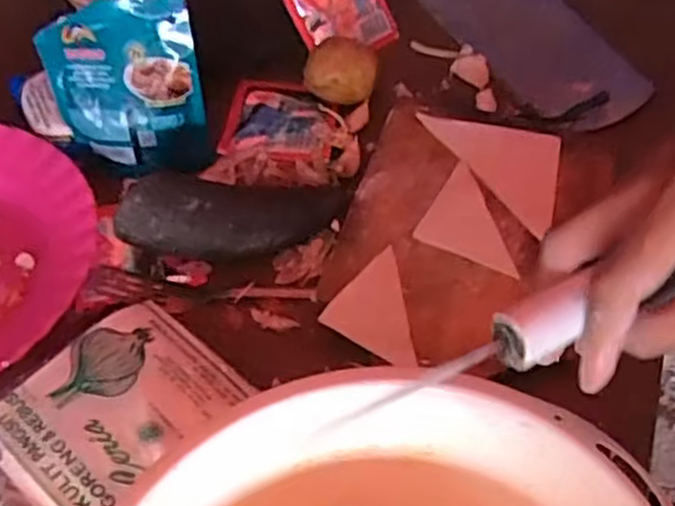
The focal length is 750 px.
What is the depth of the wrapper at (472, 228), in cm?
49.3
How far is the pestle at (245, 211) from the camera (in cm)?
47.1
